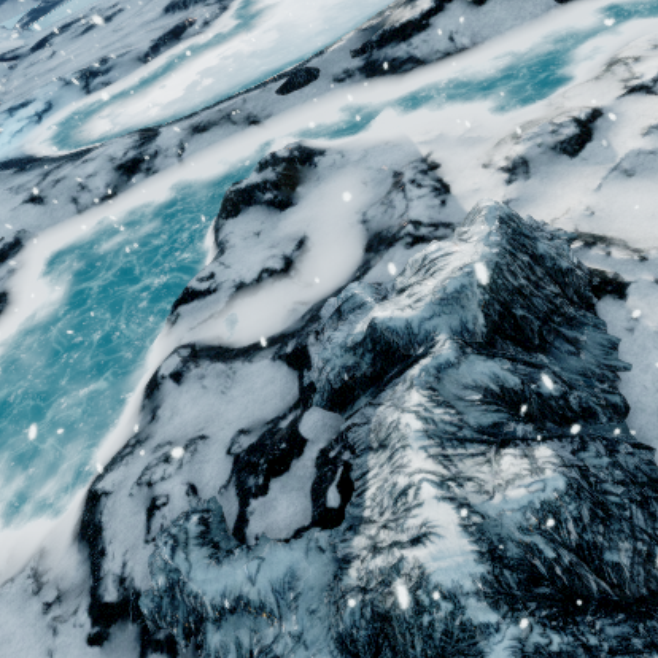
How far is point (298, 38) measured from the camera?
12.0 metres

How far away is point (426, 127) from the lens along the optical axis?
261 inches

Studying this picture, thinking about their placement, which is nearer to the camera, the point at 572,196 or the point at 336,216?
the point at 572,196

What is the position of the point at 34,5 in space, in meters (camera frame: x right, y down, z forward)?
(-30.54, -33.60, 49.58)

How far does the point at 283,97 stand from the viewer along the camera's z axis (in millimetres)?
8757

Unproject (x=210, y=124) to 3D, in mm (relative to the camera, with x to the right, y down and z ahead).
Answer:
(-2182, -3792, 9051)

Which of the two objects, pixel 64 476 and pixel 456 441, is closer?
pixel 456 441

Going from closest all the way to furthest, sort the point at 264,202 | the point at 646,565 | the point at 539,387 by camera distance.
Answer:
the point at 646,565 < the point at 539,387 < the point at 264,202

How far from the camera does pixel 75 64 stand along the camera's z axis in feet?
59.5

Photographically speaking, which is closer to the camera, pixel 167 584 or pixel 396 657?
pixel 396 657

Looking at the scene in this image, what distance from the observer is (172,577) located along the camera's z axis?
3250 millimetres

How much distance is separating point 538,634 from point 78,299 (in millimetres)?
7226

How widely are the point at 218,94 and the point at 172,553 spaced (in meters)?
10.6

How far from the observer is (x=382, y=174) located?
20.2 feet

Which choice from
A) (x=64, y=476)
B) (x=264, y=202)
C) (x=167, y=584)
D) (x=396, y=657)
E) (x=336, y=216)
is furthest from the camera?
(x=264, y=202)

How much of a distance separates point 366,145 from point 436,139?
1.02 metres

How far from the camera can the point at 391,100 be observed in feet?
25.5

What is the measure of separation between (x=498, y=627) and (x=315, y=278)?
155 inches

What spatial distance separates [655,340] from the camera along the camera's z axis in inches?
138

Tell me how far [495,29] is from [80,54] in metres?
17.8

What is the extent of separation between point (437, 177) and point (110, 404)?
449 centimetres

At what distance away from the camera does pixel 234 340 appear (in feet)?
17.4

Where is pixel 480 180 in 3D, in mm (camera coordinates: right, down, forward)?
(1628, -1610, 5331)
